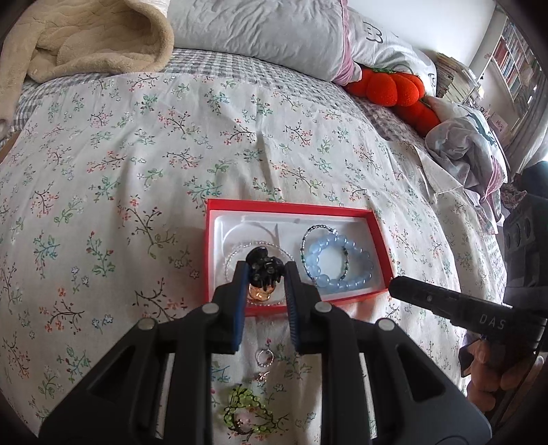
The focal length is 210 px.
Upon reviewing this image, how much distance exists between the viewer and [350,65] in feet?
1.723

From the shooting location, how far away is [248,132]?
0.327 metres

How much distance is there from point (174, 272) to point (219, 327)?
0.133 m

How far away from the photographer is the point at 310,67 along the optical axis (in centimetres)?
52.5

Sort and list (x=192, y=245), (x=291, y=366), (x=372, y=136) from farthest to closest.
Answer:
(x=372, y=136), (x=192, y=245), (x=291, y=366)

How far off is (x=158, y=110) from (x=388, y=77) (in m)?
0.756

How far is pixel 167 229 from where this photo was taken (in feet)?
0.661

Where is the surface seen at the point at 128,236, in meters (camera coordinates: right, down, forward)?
(-0.132, 0.020, 0.173)

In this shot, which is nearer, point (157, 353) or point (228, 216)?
point (157, 353)

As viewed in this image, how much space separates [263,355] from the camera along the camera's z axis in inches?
6.51

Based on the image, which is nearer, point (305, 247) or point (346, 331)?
point (346, 331)

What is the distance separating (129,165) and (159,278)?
0.501ft

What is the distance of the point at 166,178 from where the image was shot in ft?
0.771

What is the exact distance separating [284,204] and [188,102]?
266mm

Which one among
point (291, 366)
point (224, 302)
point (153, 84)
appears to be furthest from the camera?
point (153, 84)

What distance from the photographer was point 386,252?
0.624 ft

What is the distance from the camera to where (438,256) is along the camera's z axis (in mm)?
302

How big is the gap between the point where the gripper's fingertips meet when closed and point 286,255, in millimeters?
60

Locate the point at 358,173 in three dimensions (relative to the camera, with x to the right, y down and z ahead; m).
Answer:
(0.180, -0.083, 0.375)

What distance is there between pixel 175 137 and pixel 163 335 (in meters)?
0.305

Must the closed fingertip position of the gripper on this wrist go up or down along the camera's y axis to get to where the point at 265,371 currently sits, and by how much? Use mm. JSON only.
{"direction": "down", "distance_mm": 110}

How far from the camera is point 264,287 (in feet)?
0.403

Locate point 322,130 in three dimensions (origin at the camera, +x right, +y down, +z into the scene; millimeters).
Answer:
(113, -166, 377)

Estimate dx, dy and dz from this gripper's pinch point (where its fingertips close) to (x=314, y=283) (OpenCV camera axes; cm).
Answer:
(4.3, 2.3, 3.9)

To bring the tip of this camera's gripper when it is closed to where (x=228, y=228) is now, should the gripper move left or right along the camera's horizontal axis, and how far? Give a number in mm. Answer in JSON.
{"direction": "left", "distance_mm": 32}

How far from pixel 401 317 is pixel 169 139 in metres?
0.429

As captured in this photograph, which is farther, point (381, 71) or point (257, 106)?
point (381, 71)
